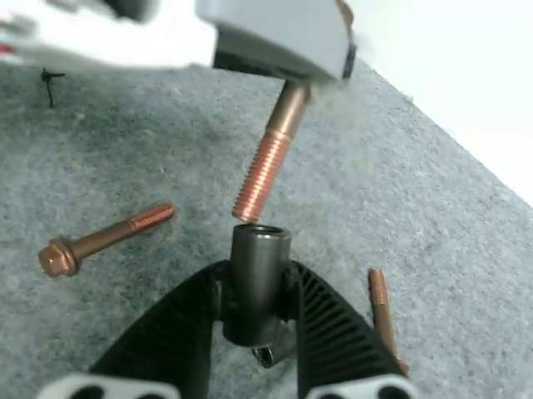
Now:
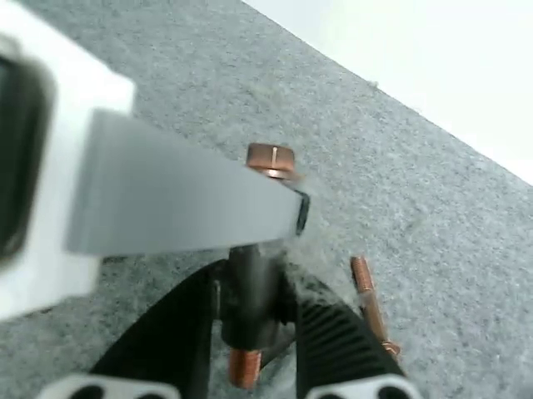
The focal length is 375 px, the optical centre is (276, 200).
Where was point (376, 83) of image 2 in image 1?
[411, 98]
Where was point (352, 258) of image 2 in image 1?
[370, 270]
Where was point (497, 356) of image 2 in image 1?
[500, 390]
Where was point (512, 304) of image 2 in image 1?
[520, 341]
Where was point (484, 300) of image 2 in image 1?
[493, 332]
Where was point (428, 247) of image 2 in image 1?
[445, 271]
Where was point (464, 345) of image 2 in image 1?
[469, 374]
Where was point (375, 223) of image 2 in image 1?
[396, 238]
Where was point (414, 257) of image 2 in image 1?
[430, 278]
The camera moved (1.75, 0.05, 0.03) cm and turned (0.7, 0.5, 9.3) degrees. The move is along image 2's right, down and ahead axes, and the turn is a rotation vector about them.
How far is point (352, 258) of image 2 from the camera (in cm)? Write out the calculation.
In image 1: (370, 270)
Lens distortion: small
Corrected for the turn = (370, 270) rotated by (-0.7, -0.5, -9.3) degrees = (377, 259)
Disparity in x = 377 − 352 = 25 px
Pixels from centre = 377 − 276 = 101 px
Depth = (focal length × move right − pixels from centre × move ahead) ÷ disparity = (375 × 1.75 − 101 × 0.03) ÷ 25 = (656.25 − 3.03) ÷ 25 = 653.22 ÷ 25 = 26.1 cm
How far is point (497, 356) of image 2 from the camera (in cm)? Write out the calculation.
In image 1: (500, 390)
Lens distortion: small
Corrected for the turn = (500, 390) rotated by (-0.7, -0.5, -9.3) degrees = (525, 356)
Disparity in x = 525 − 497 = 28 px
Pixels from centre = 525 − 276 = 249 px
Depth = (focal length × move right − pixels from centre × move ahead) ÷ disparity = (375 × 1.75 − 249 × 0.03) ÷ 28 = (656.25 − 7.47) ÷ 28 = 648.78 ÷ 28 = 23.2 cm
